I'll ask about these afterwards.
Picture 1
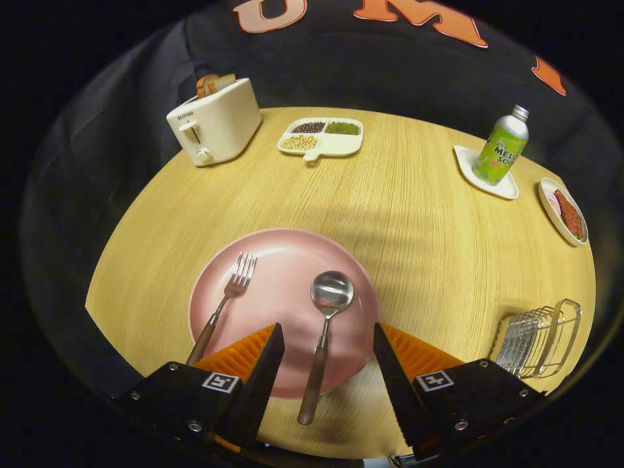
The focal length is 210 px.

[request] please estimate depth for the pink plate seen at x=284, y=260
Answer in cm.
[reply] about 25.0 centimeters
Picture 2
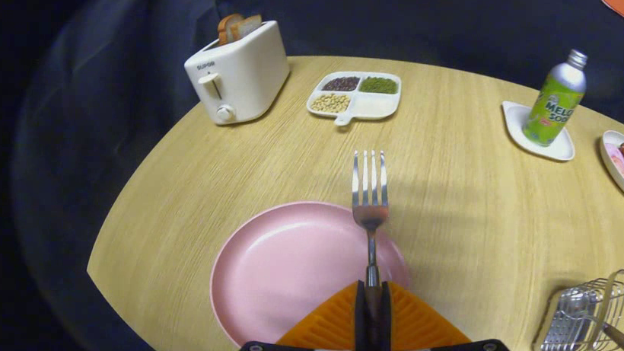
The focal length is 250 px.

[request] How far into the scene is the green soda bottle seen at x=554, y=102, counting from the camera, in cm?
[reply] about 21.1 centimeters
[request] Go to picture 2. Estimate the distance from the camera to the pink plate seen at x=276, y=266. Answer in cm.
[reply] about 25.5 centimeters
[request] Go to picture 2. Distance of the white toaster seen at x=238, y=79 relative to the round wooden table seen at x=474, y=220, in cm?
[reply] about 42.4 centimeters
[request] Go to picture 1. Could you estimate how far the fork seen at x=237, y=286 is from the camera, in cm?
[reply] about 23.2 centimeters
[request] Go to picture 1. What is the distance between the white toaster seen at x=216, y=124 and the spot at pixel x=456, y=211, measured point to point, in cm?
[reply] about 43.9 centimeters
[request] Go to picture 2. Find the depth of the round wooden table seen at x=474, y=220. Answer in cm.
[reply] about 23.7 centimeters
